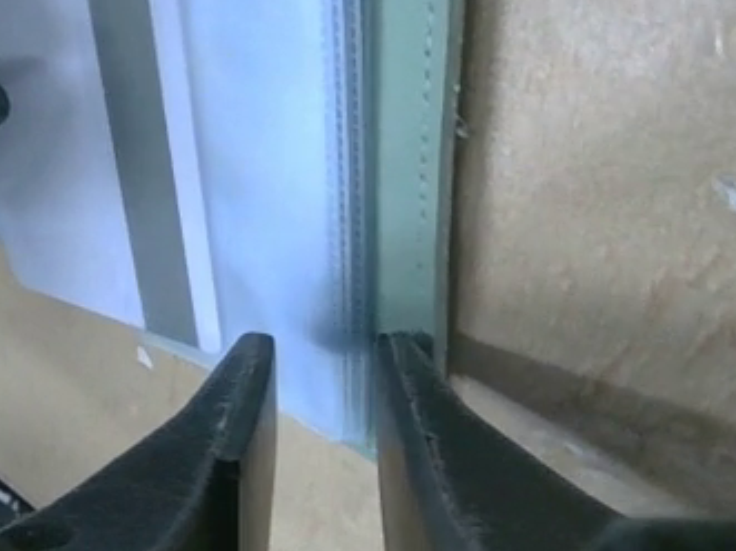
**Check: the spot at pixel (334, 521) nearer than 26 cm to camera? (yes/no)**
Yes

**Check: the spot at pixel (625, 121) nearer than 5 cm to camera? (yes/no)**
No

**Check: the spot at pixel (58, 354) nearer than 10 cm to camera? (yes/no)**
No

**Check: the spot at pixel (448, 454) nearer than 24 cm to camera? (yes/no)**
Yes

